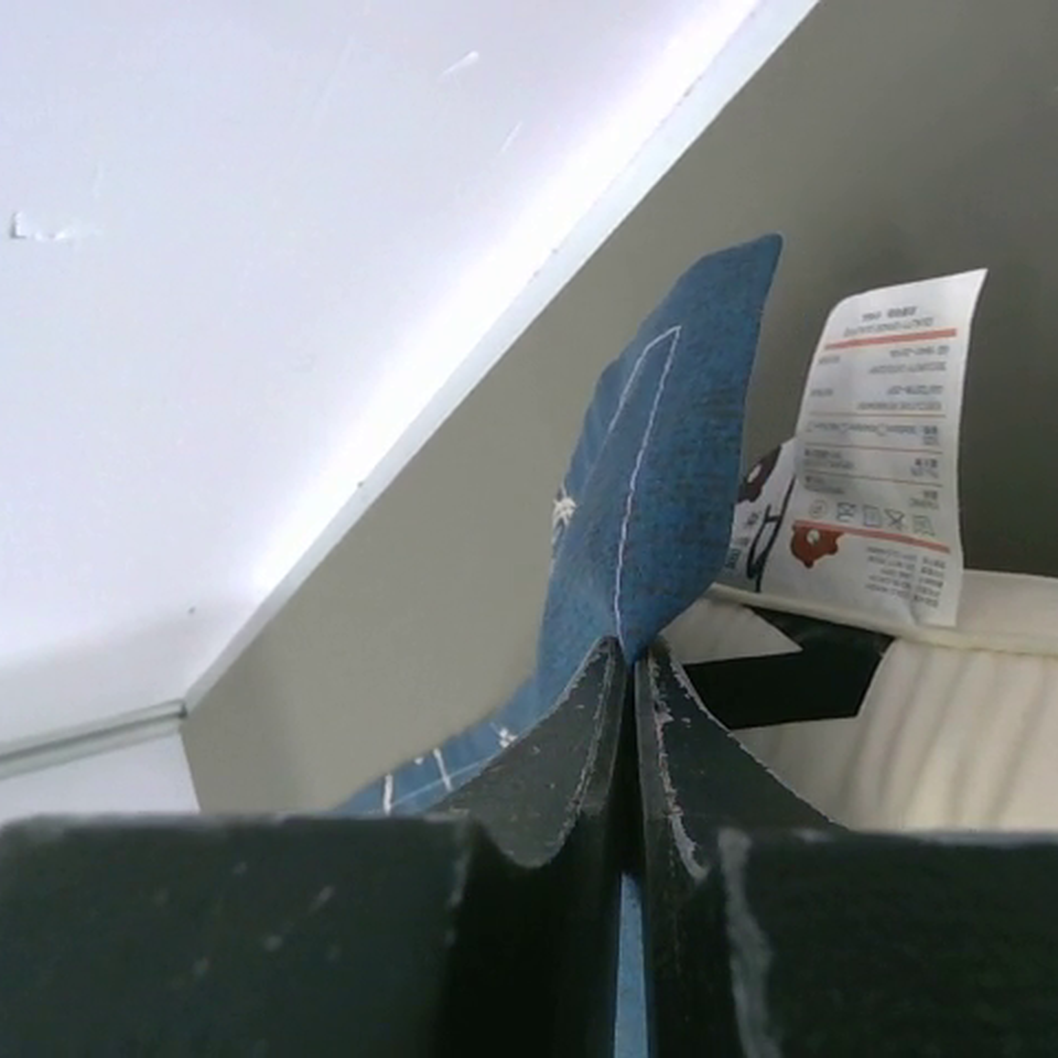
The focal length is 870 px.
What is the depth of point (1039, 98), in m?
0.206
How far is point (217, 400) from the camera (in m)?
0.396
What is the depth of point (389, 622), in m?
0.502
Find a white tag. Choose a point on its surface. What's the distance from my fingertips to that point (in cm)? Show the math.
Where the fingertips would meet: at (633, 653), depth ≈ 14.9 cm
White tag: at (847, 516), depth ≈ 18.8 cm
Ahead = object depth − fingertip depth = 18.8 − 14.9 = 3.9 cm
Right of the fingertips ≈ 4.6 cm
Down from the fingertips ≈ -2.4 cm
Straight-line distance = √(ahead² + right² + down²) = √(3.9² + 4.6² + (-2.4)²) = 6.5 cm
